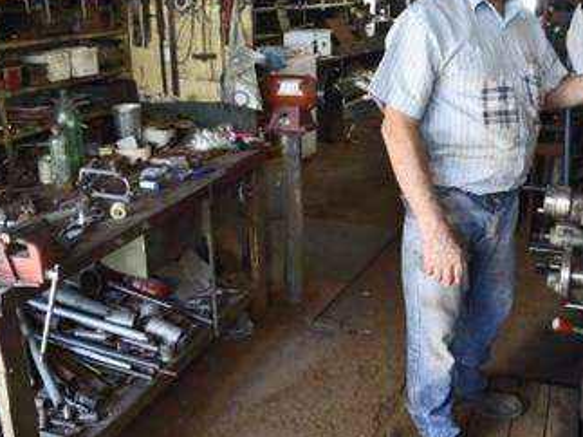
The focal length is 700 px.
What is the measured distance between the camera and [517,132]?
5.51 ft

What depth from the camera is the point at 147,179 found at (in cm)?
232

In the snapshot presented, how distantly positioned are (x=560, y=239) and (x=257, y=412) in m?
1.25

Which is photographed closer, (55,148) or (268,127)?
(55,148)

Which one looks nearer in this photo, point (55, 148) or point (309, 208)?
point (55, 148)

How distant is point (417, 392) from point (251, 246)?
1.15 meters

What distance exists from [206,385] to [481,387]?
96cm

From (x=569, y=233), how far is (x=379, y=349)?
1.32m

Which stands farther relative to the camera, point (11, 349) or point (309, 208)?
point (309, 208)

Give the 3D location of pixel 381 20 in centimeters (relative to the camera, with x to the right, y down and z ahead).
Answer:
(93, -201, 700)

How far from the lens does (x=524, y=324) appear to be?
2834mm

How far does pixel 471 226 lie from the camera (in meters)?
1.78

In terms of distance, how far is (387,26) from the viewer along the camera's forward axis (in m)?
7.11

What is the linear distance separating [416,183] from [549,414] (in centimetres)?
111

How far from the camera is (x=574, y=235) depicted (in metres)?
1.49

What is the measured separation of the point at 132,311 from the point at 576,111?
2661 millimetres

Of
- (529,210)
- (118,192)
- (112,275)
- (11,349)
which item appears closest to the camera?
(11,349)

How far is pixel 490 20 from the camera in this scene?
166 centimetres

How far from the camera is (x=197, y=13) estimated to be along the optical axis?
3.10 meters

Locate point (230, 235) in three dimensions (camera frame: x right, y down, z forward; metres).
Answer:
(-0.31, 0.09, 3.59)

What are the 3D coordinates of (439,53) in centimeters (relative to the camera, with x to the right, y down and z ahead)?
(34, -38, 157)

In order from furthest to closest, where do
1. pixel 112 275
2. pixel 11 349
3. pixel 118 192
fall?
pixel 112 275, pixel 118 192, pixel 11 349

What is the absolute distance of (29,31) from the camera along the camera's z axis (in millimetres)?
2842
